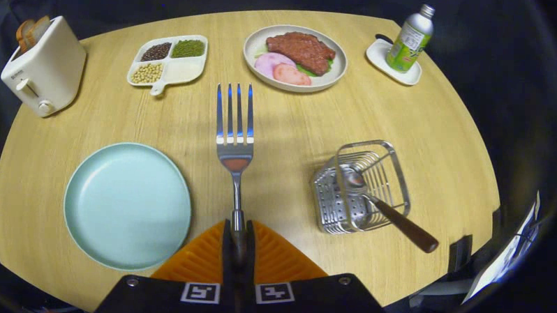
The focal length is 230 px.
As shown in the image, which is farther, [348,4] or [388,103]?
[348,4]

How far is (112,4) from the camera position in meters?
0.422

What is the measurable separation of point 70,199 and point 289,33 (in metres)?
0.564

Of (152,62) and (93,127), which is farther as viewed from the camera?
(152,62)

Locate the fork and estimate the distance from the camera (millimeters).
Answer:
(235,138), 153 millimeters

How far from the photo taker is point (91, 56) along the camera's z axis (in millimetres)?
404

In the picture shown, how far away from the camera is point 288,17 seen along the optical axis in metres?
0.523

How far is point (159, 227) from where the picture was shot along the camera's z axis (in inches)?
10.36

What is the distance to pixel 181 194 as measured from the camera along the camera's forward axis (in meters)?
0.283

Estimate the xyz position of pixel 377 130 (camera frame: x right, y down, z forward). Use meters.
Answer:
(0.176, -0.048, 0.374)

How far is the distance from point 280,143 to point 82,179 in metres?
0.322

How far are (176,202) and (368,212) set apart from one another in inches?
10.36

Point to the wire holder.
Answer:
(361, 188)

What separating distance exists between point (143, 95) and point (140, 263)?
1.117ft

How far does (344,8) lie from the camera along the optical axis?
59.7cm

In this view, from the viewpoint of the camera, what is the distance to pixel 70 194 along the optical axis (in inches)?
9.30

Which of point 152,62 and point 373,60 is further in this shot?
point 373,60

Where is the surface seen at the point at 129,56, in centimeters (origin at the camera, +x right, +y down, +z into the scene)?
(-35.1, -27.1, 41.1)

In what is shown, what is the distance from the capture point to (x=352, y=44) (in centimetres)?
48.0
